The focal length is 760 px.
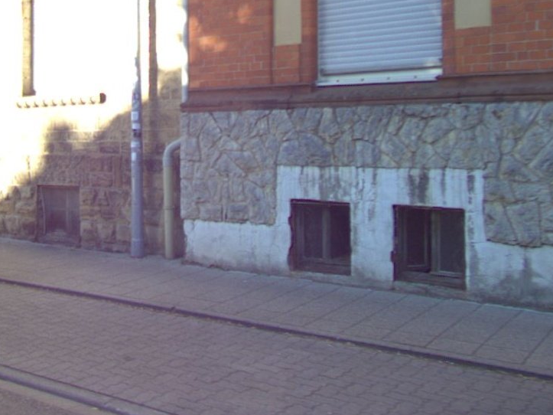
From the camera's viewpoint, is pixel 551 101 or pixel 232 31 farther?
pixel 232 31

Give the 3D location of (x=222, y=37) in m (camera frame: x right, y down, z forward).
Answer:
(-0.55, -1.76, 8.15)

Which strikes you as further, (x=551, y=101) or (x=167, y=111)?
(x=167, y=111)

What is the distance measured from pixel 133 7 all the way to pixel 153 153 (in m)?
1.69

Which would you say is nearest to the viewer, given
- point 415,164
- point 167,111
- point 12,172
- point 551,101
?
point 551,101

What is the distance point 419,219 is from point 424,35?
1630 millimetres

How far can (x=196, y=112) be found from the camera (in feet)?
27.1

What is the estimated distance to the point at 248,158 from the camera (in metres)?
8.01

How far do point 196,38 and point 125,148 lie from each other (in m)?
1.73

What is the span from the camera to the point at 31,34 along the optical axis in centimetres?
1000

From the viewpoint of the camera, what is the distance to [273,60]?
7.90 meters

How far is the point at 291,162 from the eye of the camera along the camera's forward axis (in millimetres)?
7793

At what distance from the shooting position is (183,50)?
8.70 meters

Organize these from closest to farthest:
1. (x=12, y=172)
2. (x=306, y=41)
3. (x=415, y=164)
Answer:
(x=415, y=164), (x=306, y=41), (x=12, y=172)

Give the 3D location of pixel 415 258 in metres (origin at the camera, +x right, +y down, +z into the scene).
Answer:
(1.22, 0.44, 7.64)

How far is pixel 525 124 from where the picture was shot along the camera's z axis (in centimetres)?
683

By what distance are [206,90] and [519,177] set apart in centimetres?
312

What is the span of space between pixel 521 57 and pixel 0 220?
6803mm

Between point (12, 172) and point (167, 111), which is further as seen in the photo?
point (12, 172)

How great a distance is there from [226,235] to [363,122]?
183 centimetres

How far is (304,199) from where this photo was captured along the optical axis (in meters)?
7.76

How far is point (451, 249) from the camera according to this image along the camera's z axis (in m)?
7.34

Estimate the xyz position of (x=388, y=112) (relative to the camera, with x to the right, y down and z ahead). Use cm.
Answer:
(98, -84, 730)
